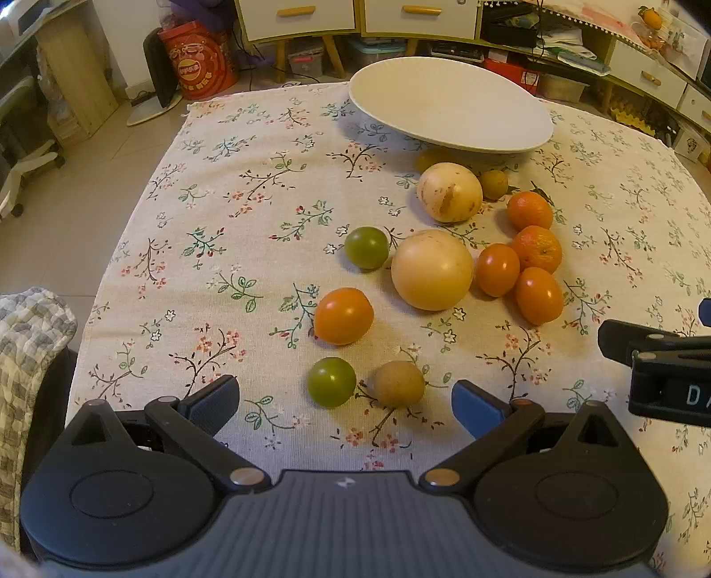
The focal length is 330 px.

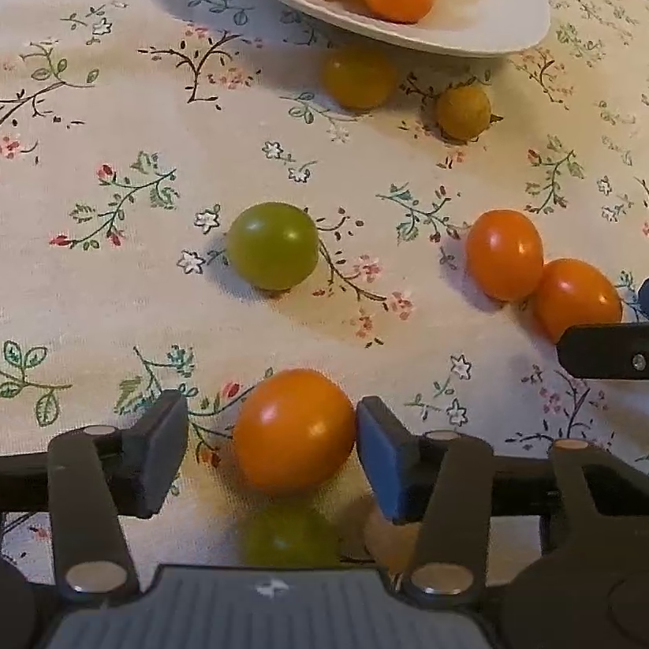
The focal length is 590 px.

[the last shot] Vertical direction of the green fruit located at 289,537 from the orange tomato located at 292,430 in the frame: down
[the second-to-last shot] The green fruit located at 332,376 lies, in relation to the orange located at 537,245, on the left side of it in the image.
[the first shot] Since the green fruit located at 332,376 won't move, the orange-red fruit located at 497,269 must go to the left in the image to meet it.
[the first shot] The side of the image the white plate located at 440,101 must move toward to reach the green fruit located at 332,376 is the left.
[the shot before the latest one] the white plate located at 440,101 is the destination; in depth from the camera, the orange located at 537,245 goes farther
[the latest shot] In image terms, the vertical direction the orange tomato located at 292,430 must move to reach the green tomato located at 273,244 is up.
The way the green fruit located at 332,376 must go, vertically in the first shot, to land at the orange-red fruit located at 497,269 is up.
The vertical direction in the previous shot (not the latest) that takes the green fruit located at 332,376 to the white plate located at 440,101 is up.
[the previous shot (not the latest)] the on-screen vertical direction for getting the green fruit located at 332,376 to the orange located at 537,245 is up
